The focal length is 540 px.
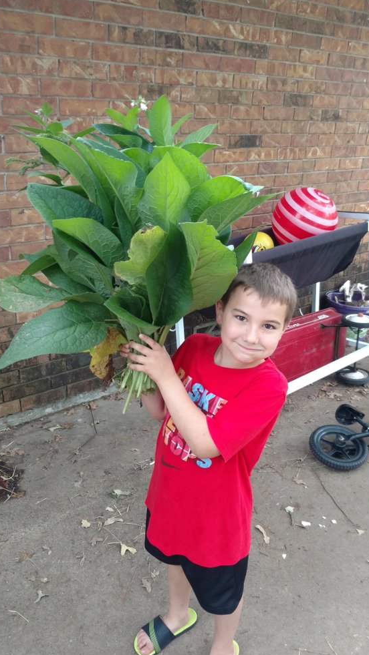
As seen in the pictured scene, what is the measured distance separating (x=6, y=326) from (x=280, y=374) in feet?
7.34

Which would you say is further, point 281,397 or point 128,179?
point 281,397

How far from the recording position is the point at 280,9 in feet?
14.1

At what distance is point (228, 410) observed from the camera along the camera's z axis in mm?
1536

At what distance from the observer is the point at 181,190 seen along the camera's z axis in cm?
117

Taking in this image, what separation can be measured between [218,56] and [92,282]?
3.21 metres

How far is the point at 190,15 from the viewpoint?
147 inches

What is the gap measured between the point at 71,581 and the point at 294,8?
4.41 meters

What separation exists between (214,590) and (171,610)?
472 mm

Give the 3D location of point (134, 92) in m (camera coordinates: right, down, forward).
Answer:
(-0.33, -1.53, 3.60)

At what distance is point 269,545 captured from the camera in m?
2.73

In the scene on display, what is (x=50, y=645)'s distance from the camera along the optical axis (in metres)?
2.15

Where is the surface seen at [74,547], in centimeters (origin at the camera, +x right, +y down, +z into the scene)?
(-54, 108, 264)

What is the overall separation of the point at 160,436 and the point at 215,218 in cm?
87

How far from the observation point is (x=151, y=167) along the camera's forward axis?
1398mm

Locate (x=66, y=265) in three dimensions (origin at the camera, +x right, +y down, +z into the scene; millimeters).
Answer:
(-291, -153, 1352)

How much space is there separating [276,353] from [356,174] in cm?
260

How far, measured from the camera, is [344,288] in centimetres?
514

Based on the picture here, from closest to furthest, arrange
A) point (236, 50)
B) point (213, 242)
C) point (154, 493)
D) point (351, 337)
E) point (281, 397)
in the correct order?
point (213, 242) → point (281, 397) → point (154, 493) → point (236, 50) → point (351, 337)

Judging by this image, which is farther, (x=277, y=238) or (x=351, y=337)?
(x=351, y=337)

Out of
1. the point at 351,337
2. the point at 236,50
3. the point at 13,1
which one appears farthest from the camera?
the point at 351,337

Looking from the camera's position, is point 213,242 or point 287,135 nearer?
point 213,242

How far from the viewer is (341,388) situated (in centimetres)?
443
